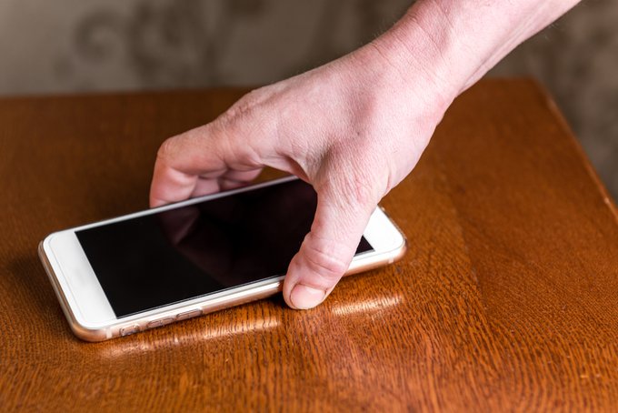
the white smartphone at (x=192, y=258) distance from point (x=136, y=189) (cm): 7.6
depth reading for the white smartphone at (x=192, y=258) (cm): 43.7
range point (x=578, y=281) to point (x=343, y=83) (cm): 12.0
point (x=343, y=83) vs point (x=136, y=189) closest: point (x=343, y=83)
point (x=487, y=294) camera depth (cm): 43.5
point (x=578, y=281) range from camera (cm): 44.4
